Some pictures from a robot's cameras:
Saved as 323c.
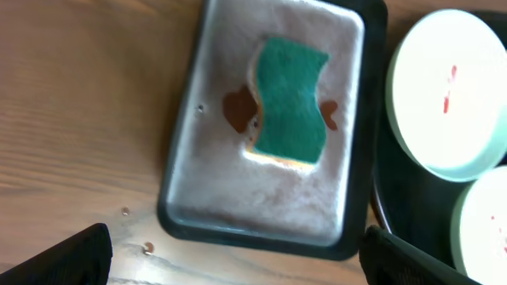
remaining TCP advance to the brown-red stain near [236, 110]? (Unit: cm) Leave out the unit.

18.6

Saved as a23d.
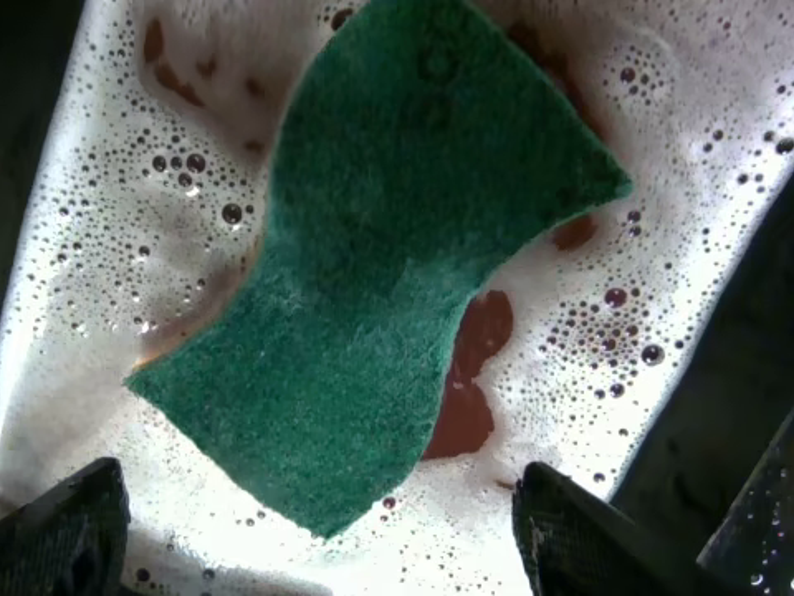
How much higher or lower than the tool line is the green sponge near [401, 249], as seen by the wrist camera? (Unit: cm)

3.0 up

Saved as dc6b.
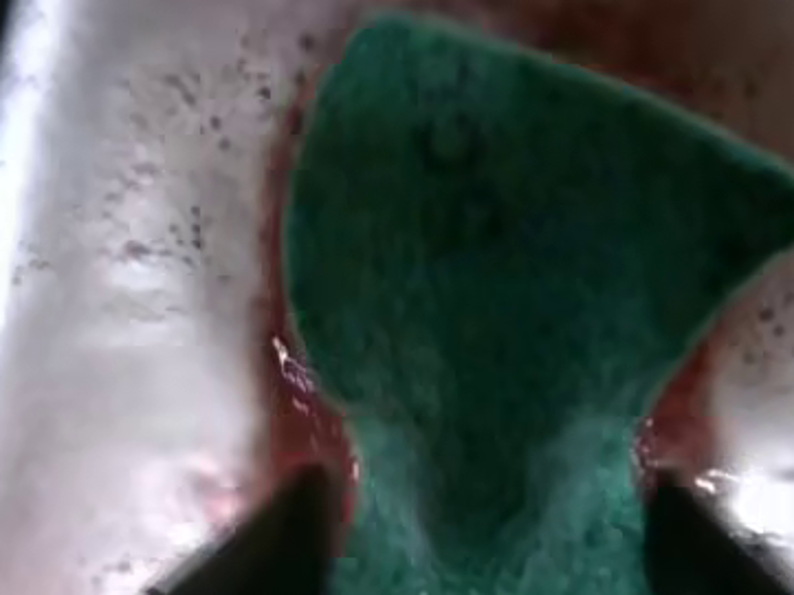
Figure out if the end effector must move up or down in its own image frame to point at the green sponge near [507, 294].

up

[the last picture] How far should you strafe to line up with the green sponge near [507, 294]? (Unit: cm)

0.3 to the right

